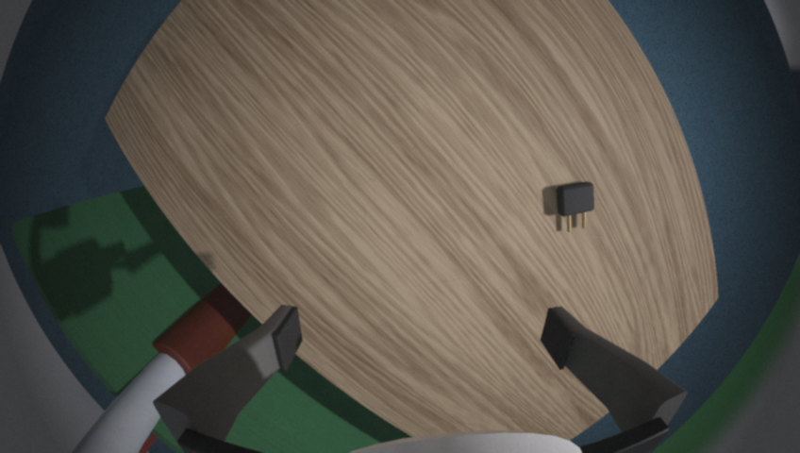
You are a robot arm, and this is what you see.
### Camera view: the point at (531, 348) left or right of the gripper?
Right, I think.

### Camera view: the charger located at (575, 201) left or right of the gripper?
Right, I think.

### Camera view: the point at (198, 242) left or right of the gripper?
Left, I think.

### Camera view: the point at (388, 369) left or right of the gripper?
Left, I think.

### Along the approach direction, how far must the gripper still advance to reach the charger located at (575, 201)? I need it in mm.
Around 150 mm to go.

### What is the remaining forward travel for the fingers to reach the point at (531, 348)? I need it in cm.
I'd say 16 cm.

